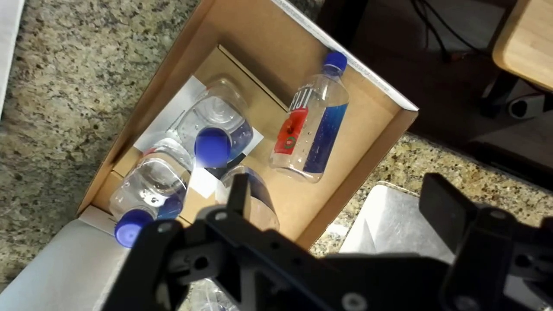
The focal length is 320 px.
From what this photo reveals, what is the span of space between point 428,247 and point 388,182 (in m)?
0.367

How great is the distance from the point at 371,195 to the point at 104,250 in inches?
16.39

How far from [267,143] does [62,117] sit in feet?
0.924

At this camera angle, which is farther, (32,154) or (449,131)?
(449,131)

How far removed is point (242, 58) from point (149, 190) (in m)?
0.222

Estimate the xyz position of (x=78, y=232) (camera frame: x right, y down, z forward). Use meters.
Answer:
(-0.276, 0.105, 0.437)

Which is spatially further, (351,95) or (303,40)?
(351,95)

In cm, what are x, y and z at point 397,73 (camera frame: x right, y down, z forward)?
(49.6, -34.7, 132.1)

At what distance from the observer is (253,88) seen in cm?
42.7

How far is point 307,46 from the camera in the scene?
0.442 metres

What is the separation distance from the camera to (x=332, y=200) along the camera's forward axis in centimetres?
51.8

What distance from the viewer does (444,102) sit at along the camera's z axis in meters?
1.390

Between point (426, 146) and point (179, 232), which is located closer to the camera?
point (179, 232)

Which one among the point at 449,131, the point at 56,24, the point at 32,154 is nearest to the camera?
the point at 56,24

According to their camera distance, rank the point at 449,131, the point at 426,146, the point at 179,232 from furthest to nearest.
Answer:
the point at 449,131 → the point at 426,146 → the point at 179,232

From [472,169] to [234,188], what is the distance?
1.779 feet

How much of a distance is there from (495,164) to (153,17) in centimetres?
148.6

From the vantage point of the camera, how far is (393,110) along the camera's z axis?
0.488 m

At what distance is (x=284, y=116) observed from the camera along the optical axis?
1.462 ft

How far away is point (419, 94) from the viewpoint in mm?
1364

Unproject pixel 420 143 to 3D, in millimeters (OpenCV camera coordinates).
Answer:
(232, -22, 519)

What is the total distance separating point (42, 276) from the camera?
0.365 meters

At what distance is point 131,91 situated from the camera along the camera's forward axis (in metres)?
0.434
